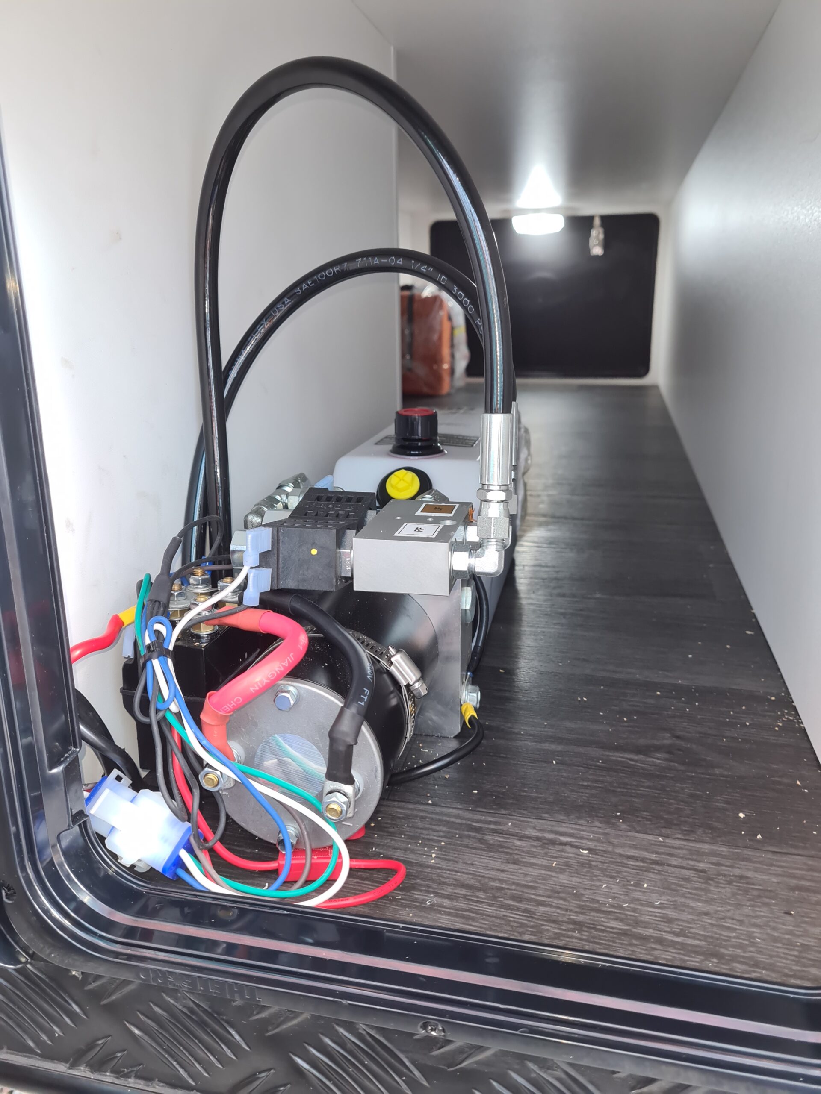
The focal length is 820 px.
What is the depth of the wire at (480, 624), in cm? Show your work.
Endpoints: (479, 575), (473, 674)
Actual size ≈ 6.0 cm
Size in the image = √((479 - 473)² + (674 - 575)²) = 99 px
Distance = focal length × actual size / size in the image = 820 × 6.0 / 99 = 49.7 cm
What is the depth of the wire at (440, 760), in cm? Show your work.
Endpoints: (389, 784), (477, 718)
Actual size ≈ 6.5 cm
Size in the image = √((477 - 389)² + (784 - 718)²) = 110 px
Distance = focal length × actual size / size in the image = 820 × 6.5 / 110 = 48.5 cm
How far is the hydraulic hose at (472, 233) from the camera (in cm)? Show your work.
Endpoints: (356, 62), (227, 535)
Actual size ≈ 25.6 cm
Size in the image = √((356 - 227)² + (535 - 62)²) = 490 px
Distance = focal length × actual size / size in the image = 820 × 25.6 / 490 = 42.8 cm
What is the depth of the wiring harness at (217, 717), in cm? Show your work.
Endpoints: (173, 538), (381, 897)
Actual size ≈ 19.7 cm
Size in the image = √((381 - 173)² + (897 - 538)²) = 415 px
Distance = focal length × actual size / size in the image = 820 × 19.7 / 415 = 38.9 cm
